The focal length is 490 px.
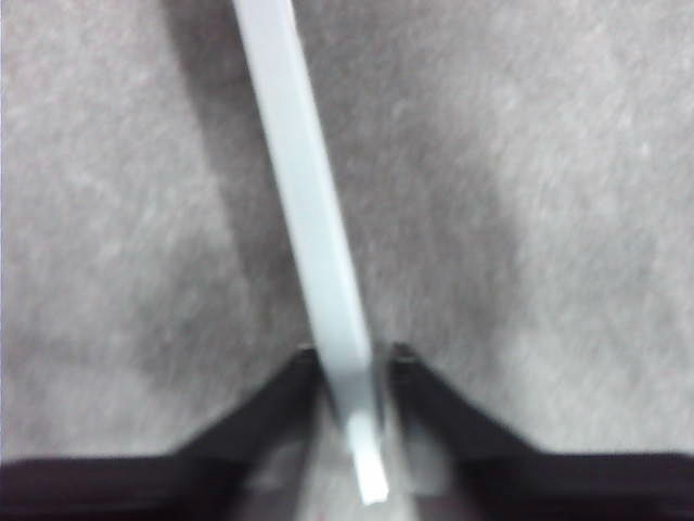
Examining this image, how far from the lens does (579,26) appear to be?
13.9 centimetres

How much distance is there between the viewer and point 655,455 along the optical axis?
5.8cm

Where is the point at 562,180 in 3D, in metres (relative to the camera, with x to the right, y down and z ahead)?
(0.057, -0.022, 0.137)

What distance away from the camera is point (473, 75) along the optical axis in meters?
0.138

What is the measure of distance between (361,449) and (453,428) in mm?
37

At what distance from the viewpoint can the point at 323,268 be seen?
11.4cm

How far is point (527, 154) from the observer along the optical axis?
13.7 centimetres

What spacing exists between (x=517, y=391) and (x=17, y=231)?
143 millimetres

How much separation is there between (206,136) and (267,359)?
2.51 inches

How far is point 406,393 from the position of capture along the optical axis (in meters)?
0.107

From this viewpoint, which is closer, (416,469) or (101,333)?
(416,469)

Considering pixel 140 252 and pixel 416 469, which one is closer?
pixel 416 469

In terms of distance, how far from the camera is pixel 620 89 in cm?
13.8

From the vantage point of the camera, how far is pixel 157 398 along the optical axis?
134 mm

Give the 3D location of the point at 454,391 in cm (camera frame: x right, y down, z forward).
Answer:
(2.1, 2.7, 10.2)

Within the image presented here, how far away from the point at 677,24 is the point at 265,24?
0.116 meters
